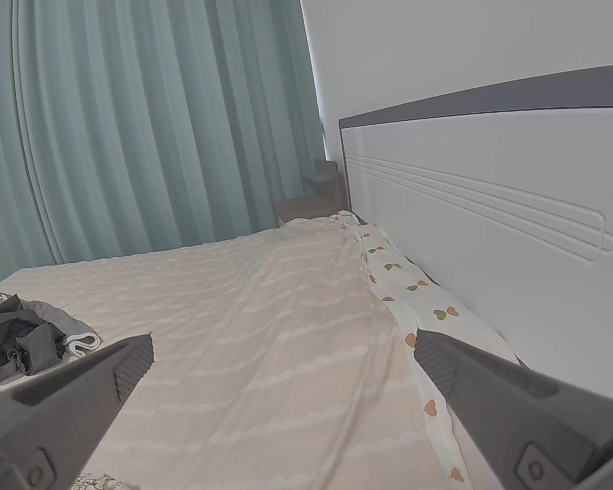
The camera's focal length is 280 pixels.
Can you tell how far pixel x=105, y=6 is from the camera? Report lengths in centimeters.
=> 95.4 centimeters.
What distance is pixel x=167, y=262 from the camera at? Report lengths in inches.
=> 44.5 inches.
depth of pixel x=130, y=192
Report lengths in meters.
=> 1.368 meters.
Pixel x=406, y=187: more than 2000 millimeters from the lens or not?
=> No.
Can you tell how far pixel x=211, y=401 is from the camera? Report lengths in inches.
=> 18.1 inches.
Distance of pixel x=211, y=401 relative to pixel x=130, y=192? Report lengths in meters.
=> 1.342 meters.
